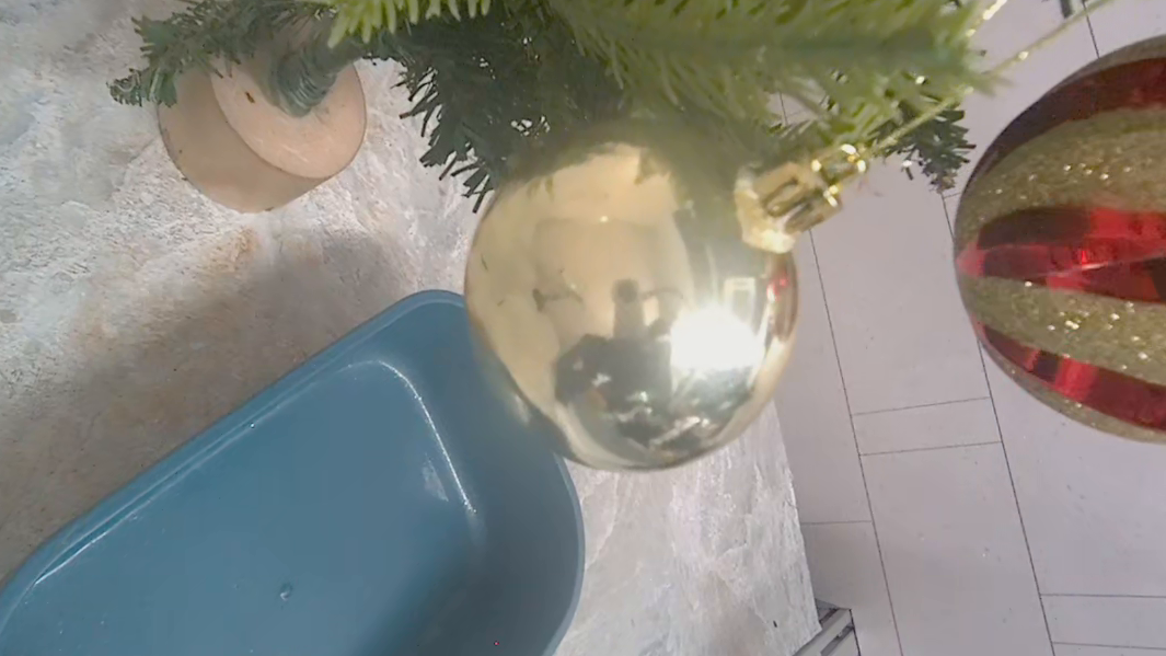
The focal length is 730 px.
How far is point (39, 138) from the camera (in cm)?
27.7
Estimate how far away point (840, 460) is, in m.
0.75
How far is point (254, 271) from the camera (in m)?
0.33
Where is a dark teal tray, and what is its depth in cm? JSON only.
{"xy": [345, 554], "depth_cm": 33.3}
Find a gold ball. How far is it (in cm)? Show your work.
Location: (630, 266)
Endpoints: (539, 155), (730, 440)
Apparent size = sqrt((730 - 539)^2 + (440 - 155)^2) = 343 px
Actual size ≈ 5.3 cm
Depth = focal length * actual size / apparent size = 730 * 5.3 / 343 = 11.3 cm
